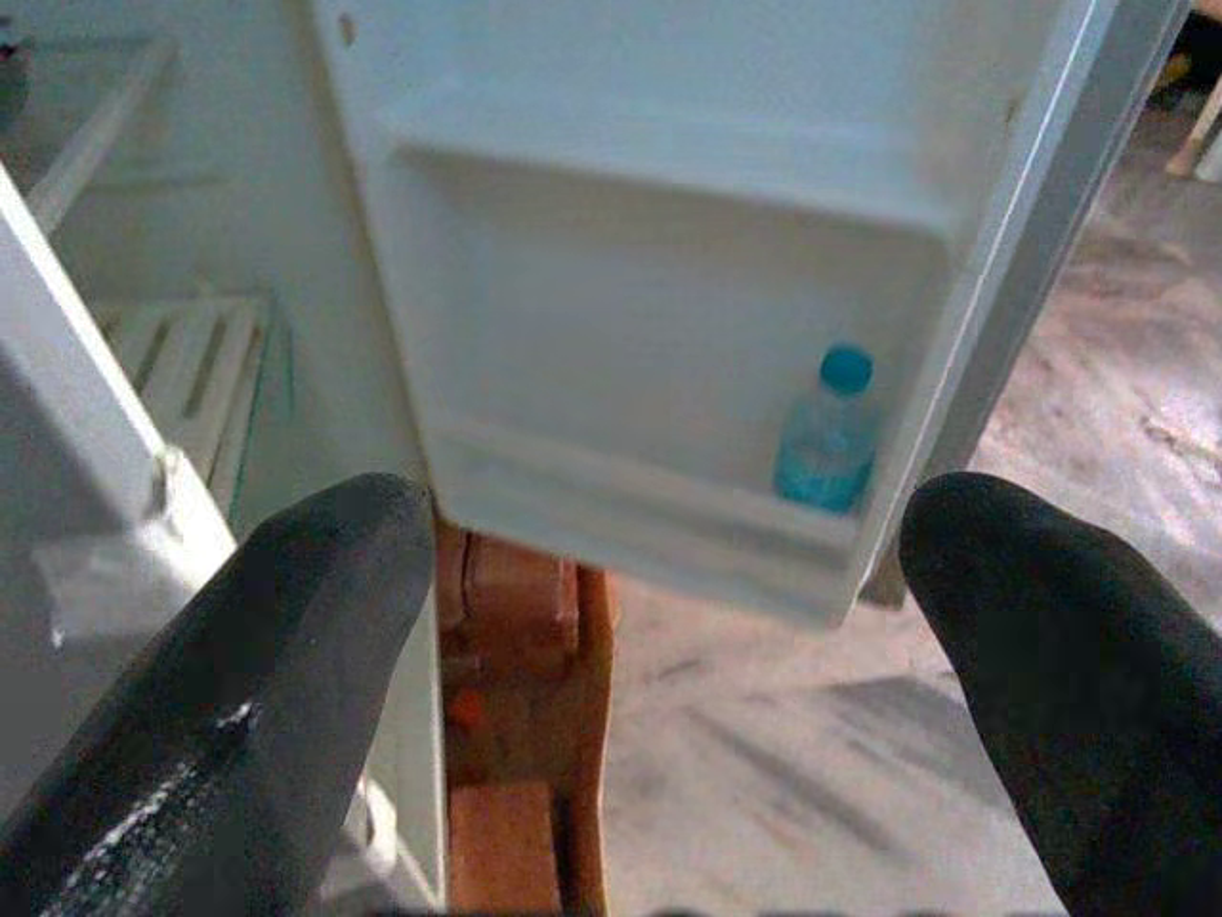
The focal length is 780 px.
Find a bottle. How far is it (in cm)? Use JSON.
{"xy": [825, 457], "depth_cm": 46.7}
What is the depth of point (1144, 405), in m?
1.241
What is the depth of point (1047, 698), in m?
0.074
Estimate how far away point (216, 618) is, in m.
0.066
